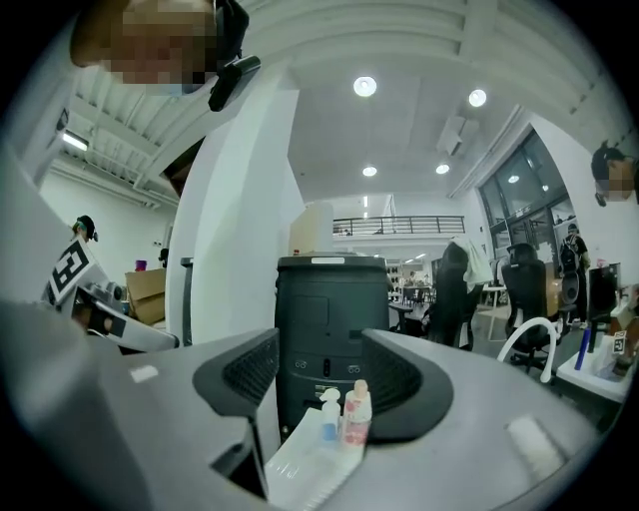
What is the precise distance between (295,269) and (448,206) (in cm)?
757.1

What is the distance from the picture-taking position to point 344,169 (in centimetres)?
535.0

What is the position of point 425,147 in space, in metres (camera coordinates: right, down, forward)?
(3.570, -3.596, 3.782)

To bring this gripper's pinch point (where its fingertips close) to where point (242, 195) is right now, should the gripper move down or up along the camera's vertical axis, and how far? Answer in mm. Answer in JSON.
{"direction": "up", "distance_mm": 239}

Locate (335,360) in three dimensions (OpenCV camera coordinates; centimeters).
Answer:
(7.1, 44.5, 55.4)

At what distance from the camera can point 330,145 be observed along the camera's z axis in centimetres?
446.6

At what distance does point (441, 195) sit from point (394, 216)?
8.220 feet

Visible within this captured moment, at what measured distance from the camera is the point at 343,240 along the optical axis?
6.118m

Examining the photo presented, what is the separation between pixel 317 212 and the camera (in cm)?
181.2

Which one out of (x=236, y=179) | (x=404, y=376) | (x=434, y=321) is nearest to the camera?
(x=404, y=376)

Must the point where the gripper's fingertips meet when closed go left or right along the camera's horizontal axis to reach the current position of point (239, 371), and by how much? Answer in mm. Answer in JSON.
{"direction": "left", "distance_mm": 33}

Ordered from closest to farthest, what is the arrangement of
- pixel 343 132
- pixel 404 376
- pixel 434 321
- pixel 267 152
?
pixel 404 376 → pixel 267 152 → pixel 434 321 → pixel 343 132

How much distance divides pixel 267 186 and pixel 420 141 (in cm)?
579.4

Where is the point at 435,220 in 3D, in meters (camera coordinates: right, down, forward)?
(4.836, -1.433, 5.265)

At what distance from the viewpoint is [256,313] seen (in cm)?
47.5

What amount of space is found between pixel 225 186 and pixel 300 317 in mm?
591

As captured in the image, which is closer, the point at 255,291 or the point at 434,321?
the point at 255,291

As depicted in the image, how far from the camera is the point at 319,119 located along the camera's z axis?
3.630m

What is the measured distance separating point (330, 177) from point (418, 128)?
3636 mm

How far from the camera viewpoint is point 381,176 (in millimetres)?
5401

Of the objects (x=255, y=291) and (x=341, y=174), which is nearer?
(x=255, y=291)

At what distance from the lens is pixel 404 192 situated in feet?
19.449

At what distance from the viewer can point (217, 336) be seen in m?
0.364

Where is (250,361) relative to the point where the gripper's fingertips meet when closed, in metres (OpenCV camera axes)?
(-0.031, 0.006, -0.038)

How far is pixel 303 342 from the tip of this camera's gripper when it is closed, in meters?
0.591

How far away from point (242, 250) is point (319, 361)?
1.781 feet

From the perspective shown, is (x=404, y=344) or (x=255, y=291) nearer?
(x=404, y=344)
